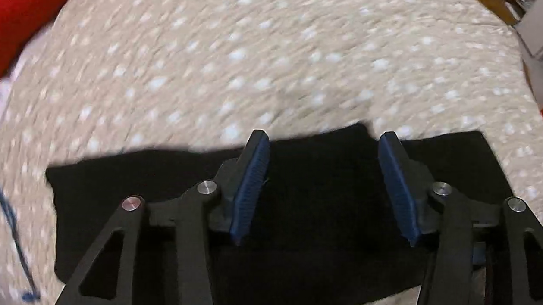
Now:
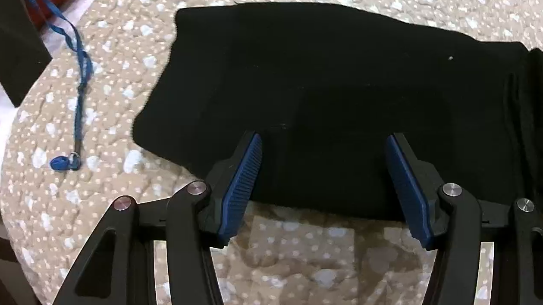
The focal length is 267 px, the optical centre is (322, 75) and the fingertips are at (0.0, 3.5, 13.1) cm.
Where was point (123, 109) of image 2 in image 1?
[45, 249]
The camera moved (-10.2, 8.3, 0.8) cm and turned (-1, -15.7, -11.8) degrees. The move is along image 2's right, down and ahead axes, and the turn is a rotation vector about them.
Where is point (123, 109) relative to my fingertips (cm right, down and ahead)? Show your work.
Match in image 1: (45, 249)
Lens distortion: too large to triangulate
Depth ≈ 16.0 cm
Right of the camera ≈ -15.1 cm
Down from the camera ≈ 2.6 cm
Offset = (right, down, depth) − fingertips = (-15.1, 2.6, 16.0) − (0.0, 3.5, 13.1) = (-15.1, -0.9, 2.9) cm
Between the fingers? no
